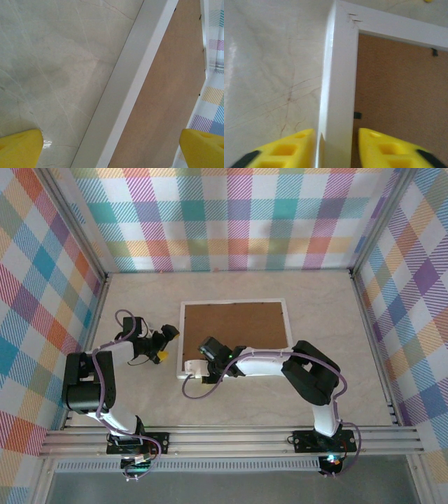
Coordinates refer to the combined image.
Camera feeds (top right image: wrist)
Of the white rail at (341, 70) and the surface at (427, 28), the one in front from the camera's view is the white rail at (341, 70).
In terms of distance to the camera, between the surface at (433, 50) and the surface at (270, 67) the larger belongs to the surface at (433, 50).
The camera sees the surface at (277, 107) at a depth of 10.0 cm.
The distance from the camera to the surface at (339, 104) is 9.5 cm.
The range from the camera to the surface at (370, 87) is 11.4 cm.
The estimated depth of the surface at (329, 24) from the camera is 10.8 cm.
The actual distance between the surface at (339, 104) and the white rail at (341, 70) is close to 2.4 cm.
